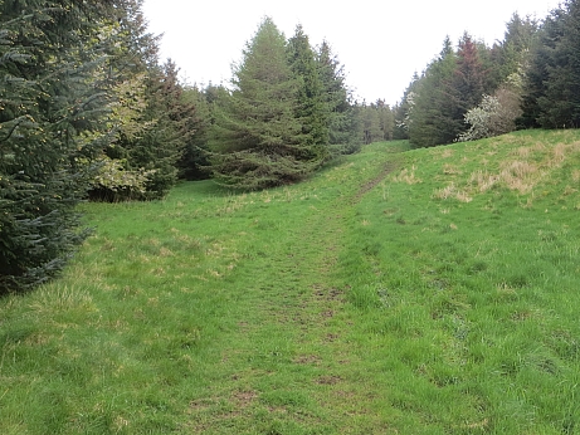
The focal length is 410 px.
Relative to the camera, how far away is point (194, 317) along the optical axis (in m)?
7.18

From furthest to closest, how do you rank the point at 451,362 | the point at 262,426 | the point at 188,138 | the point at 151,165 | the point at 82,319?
the point at 188,138 → the point at 151,165 → the point at 82,319 → the point at 451,362 → the point at 262,426

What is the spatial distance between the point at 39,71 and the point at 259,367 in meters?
5.79

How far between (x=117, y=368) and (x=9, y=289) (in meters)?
3.50

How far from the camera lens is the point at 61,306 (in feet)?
22.0

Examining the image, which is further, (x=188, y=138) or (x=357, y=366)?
(x=188, y=138)

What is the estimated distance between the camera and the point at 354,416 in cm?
448

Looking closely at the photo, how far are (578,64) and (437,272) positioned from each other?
24744 mm

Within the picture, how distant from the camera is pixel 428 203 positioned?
15233 millimetres

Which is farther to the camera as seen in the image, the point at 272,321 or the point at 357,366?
the point at 272,321

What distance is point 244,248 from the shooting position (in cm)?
1209

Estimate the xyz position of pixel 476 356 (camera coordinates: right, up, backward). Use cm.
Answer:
(241, -178, -521)

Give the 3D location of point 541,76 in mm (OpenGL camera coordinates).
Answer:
(19097, 10728, -28692)

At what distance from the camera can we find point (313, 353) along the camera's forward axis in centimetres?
604

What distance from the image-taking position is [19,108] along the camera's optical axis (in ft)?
17.9

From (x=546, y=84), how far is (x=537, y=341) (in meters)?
29.0

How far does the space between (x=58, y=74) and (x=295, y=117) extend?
2598cm

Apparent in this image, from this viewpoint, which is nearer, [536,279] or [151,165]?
[536,279]

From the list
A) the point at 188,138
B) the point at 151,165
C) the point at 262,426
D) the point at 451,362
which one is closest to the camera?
the point at 262,426

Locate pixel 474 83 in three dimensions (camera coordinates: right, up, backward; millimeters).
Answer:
(19346, 14005, -40264)

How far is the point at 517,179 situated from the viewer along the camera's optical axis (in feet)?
49.8

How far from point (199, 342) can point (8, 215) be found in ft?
9.82

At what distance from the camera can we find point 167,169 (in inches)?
1064
